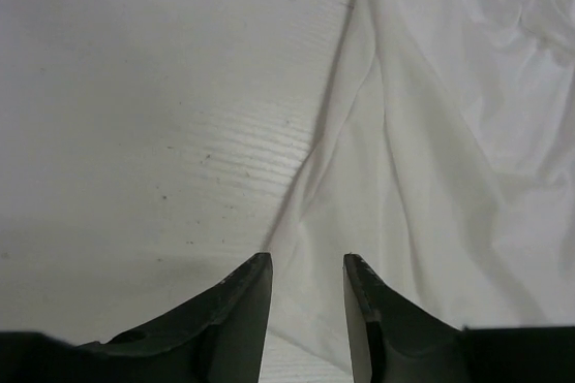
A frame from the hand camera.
tool tip to the white fabric at pixel x=481, y=163 (centimeters): 16.9
